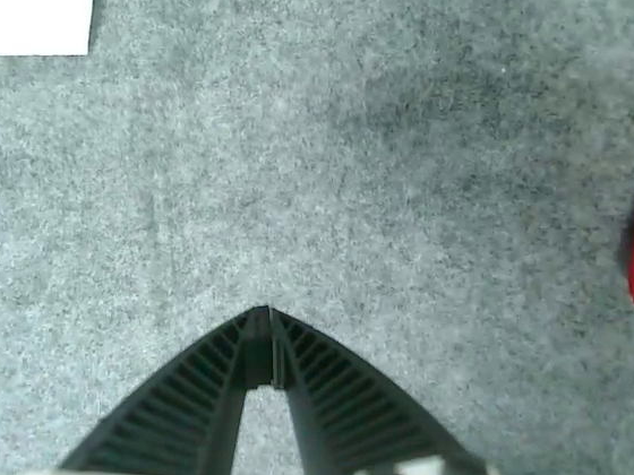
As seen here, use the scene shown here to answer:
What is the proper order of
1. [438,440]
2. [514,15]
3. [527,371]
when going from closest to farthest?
[438,440] → [514,15] → [527,371]

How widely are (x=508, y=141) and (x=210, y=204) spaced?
0.126 meters

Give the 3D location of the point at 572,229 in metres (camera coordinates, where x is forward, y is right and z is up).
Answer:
(0.214, 0.105, 0.004)

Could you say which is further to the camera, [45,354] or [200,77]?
[45,354]

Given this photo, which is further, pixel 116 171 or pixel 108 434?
pixel 116 171

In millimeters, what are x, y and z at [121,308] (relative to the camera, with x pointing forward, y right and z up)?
(226, -87, -32)

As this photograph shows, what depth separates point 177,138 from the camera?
21.4 centimetres

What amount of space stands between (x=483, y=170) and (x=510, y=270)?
0.144 feet

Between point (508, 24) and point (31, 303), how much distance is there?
0.768ft

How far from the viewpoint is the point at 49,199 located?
220 millimetres

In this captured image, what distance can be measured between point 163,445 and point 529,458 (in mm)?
192

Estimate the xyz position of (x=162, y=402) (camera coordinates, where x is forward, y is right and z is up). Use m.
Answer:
(0.094, -0.029, -0.031)

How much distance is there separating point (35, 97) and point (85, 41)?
3.3cm

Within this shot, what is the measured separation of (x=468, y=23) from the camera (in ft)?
0.663

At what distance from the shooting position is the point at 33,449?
23.8 cm

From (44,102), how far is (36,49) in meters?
0.021

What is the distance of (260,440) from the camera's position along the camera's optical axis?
22.8cm

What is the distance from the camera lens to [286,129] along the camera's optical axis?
0.695ft

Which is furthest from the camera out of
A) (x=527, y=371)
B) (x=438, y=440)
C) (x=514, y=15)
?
(x=527, y=371)

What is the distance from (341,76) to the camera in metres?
0.207

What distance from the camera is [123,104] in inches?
8.33

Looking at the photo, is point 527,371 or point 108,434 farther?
point 527,371

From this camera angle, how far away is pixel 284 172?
0.703ft
